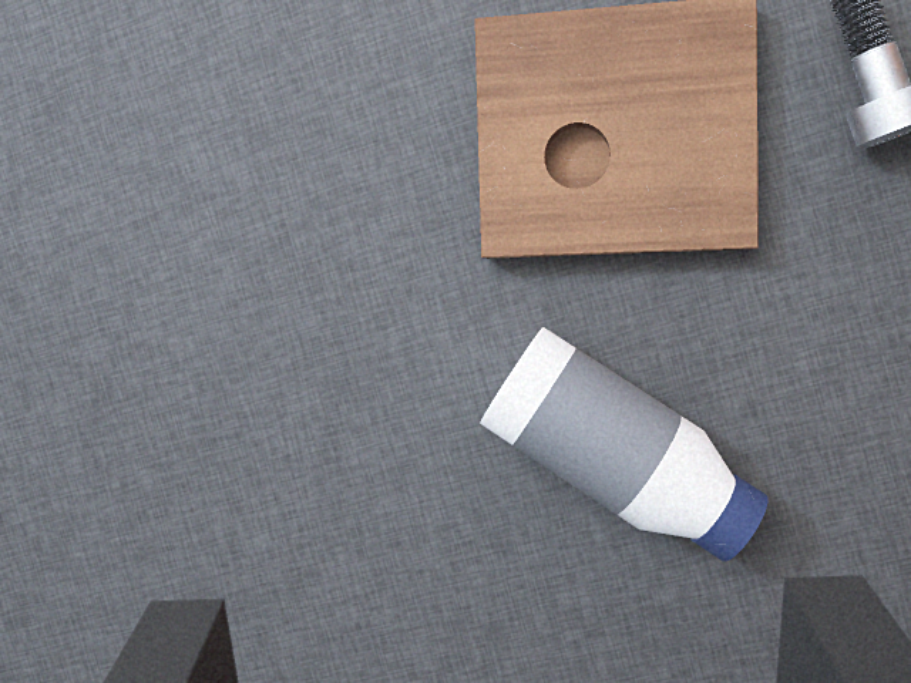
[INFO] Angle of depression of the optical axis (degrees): 79 degrees
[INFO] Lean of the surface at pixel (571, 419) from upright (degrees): 85 degrees
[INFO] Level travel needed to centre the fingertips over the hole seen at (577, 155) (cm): 8.9 centimeters
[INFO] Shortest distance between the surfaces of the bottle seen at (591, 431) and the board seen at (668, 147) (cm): 2.8 centimeters
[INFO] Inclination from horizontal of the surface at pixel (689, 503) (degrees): 25 degrees
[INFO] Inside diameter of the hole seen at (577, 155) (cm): 2.5 centimeters
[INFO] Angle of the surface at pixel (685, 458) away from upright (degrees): 57 degrees
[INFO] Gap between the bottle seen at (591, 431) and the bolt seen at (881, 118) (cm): 11.7 centimeters
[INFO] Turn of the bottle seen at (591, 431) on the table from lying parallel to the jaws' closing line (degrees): 35 degrees
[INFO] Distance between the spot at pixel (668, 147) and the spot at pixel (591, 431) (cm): 11.1 centimeters
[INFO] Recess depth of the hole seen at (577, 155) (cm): 1.1 centimeters
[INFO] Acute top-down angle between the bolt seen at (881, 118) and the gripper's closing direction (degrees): 73 degrees
